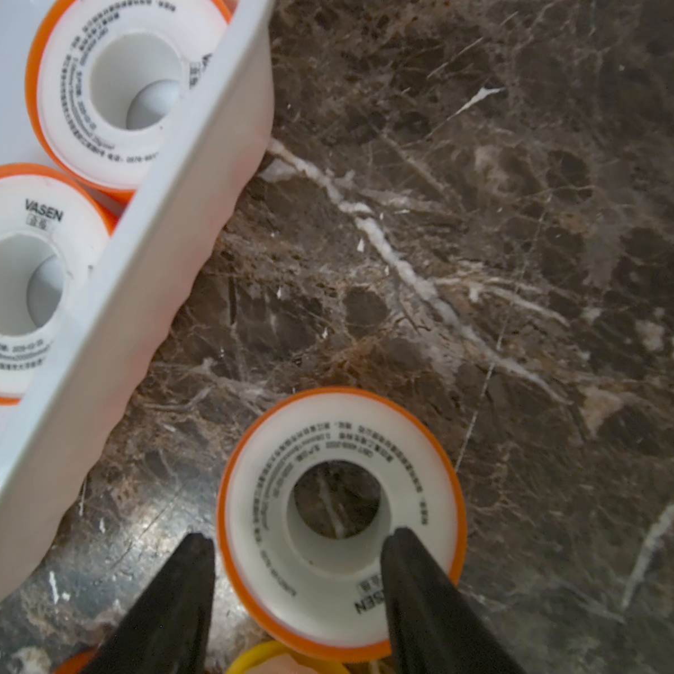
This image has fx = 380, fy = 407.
how far left or right do the fingers have to go to be in line with the flat white-and-orange spool at <344, 450>
[mm] right by 13
Would the hand remain short of the flat white-and-orange spool at <344, 450> following a 10 mm forward move along its axis? Yes
